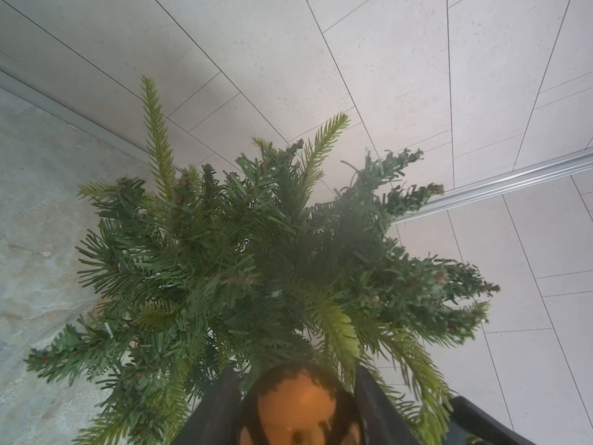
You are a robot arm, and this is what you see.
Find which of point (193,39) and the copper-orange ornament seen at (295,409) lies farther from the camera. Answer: point (193,39)
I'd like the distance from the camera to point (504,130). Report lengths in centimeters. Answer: 45.7
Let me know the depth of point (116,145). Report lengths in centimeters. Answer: 37.8
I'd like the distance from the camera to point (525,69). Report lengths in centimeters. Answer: 35.3
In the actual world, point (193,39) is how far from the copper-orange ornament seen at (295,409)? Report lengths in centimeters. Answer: 35.9
